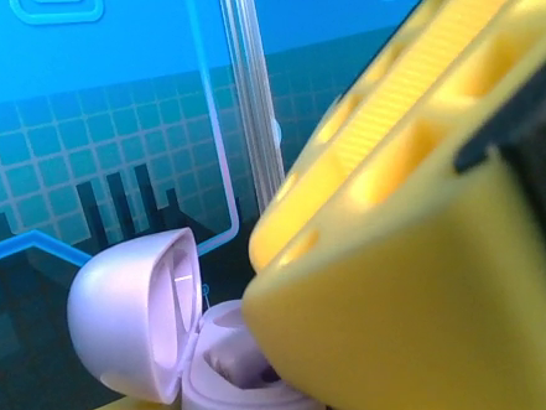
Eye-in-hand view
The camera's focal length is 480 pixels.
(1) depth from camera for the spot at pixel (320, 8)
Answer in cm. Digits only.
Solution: 67.8
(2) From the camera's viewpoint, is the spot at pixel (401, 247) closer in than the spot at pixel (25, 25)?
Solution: yes
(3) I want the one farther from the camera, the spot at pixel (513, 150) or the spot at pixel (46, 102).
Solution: spot at pixel (46, 102)
